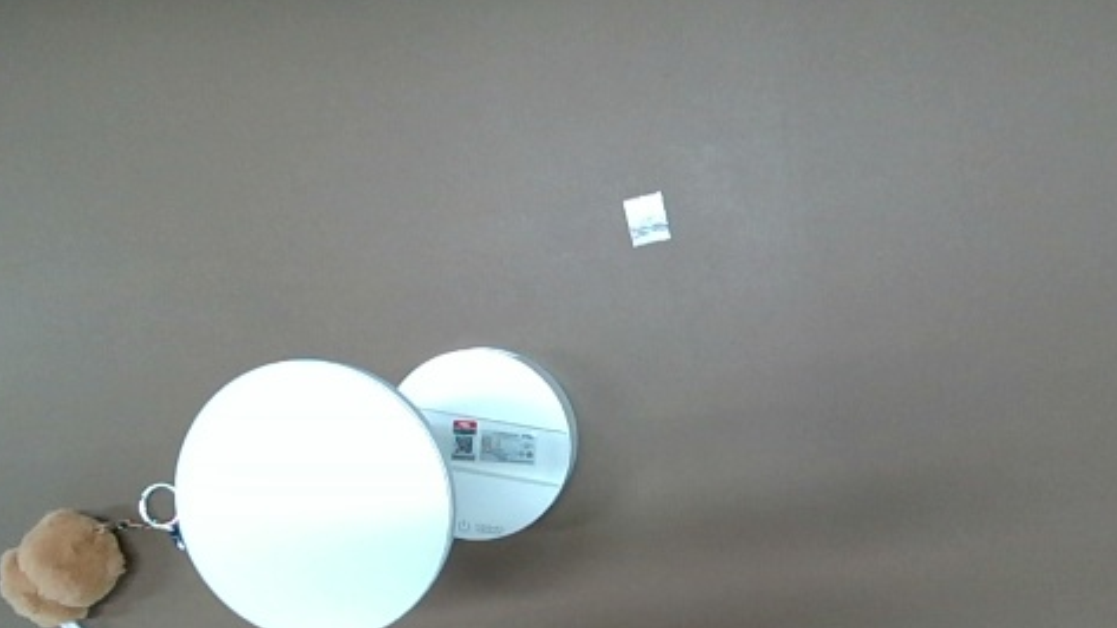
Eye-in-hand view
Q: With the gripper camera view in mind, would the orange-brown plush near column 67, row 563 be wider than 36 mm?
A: Yes
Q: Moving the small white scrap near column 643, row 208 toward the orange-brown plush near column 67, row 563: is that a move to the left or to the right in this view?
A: Left
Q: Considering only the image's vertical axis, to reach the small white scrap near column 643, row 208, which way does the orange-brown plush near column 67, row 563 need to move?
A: Up
